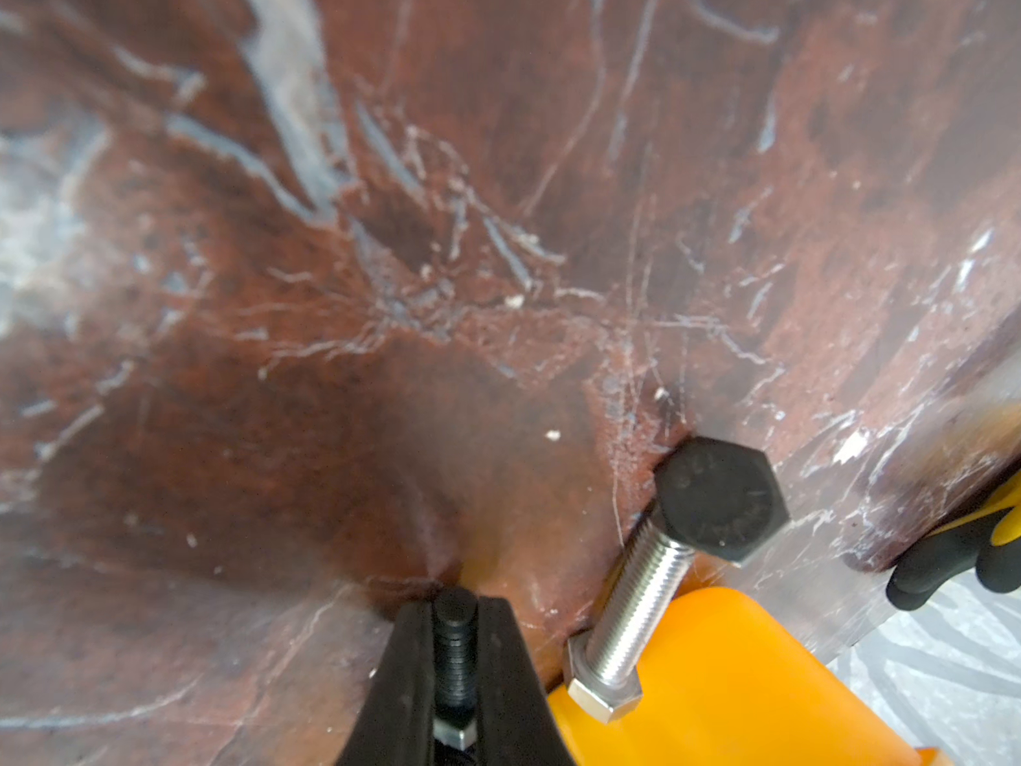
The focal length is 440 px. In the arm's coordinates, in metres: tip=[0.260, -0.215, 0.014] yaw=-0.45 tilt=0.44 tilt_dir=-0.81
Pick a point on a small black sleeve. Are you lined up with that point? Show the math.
Small black sleeve: at (456, 653)
Spot straight below the gripper: (455, 623)
Error right in the picture ≈ -0.002 m
Error up in the picture ≈ 0.001 m
Picture right, in the arm's axes = (cos(yaw), sin(yaw)) = (cos(-0.45), sin(-0.45)) = (0.900, -0.435)
Picture up, in the arm's axes = (-sin(yaw), cos(yaw)) = (0.435, 0.900)
Move = error right × picture right + error up × picture up = -0.002 × (0.900, -0.435) + 0.001 × (0.435, 0.900) = (-0.001, 0.002) m
Target = tip + move = (0.260, -0.215) + (-0.001, 0.002) = (0.259, -0.213) m
Distance to move = √((-0.001)² + 0.002²) = 0.002 m
Lined up (within 0.02 m)? 0.002 < 0.02, so yes
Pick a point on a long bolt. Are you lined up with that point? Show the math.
Long bolt: at (643, 594)
Spot straight below the gripper: (455, 623)
Error right in the picture ≈ 0.052 m
Error up in the picture ≈ -0.016 m (measured in the arm's xy plane; from this camera angle, the point appears above the landing spot)
Picture right, in the arm's axes = (cos(yaw), sin(yaw)) = (cos(-0.45), sin(-0.45)) = (0.900, -0.435)
Picture up, in the arm's axes = (-sin(yaw), cos(yaw)) = (0.435, 0.900)
Move = error right × picture right + error up × picture up = 0.052 × (0.900, -0.435) + (-0.016) × (0.435, 0.900) = (0.040, -0.037) m
Target = tip + move = (0.260, -0.215) + (0.040, -0.037) = (0.300, -0.252) m
Distance to move = √(0.040² + (-0.037)²) = 0.054 m
Lined up (within 0.02 m)? 0.054 ≥ 0.02, so no
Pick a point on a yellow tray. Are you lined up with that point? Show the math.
Yellow tray: at (745, 675)
Spot straight below the gripper: (455, 623)
Error right in the picture ≈ 0.083 m
Error up in the picture ≈ -0.048 m
Picture right, in the arm's axes = (cos(yaw), sin(yaw)) = (cos(-0.45), sin(-0.45)) = (0.900, -0.435)
Picture up, in the arm's axes = (-sin(yaw), cos(yaw)) = (0.435, 0.900)
Move = error right × picture right + error up × picture up = 0.083 × (0.900, -0.435) + (-0.048) × (0.435, 0.900) = (0.054, -0.079) m
Target = tip + move = (0.260, -0.215) + (0.054, -0.079) = (0.314, -0.294) m
Distance to move = √(0.054² + (-0.079)²) = 0.096 m
Lined up (within 0.02 m)? 0.096 ≥ 0.02, so no
